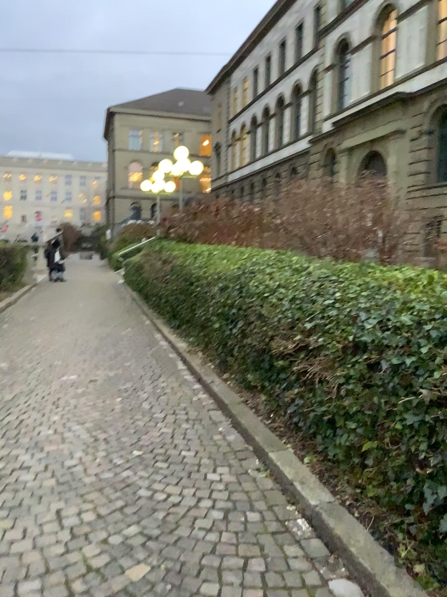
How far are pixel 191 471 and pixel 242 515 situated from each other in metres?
0.59

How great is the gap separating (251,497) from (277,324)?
1.67 m

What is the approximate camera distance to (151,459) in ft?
10.9

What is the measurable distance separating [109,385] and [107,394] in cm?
24

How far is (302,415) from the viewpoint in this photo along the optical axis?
11.2ft

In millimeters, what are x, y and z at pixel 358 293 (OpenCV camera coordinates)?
(910, 13, 3297)

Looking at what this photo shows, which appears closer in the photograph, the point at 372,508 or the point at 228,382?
the point at 372,508

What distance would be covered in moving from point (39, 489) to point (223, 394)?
78.3 inches

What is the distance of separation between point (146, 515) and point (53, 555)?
51cm

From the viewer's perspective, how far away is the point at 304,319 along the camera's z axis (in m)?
3.66

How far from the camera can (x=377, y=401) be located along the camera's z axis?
8.65ft

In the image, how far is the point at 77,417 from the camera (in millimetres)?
4062

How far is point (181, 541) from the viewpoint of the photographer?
241 centimetres

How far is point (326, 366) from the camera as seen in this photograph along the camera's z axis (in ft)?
10.9

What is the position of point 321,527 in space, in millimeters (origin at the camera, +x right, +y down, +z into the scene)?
(496, 1179, 2473)

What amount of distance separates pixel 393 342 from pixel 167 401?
2.39 m

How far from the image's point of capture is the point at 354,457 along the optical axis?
2785 millimetres

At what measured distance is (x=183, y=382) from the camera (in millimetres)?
4926

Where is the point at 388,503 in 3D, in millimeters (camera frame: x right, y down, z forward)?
(808, 1027, 2393)
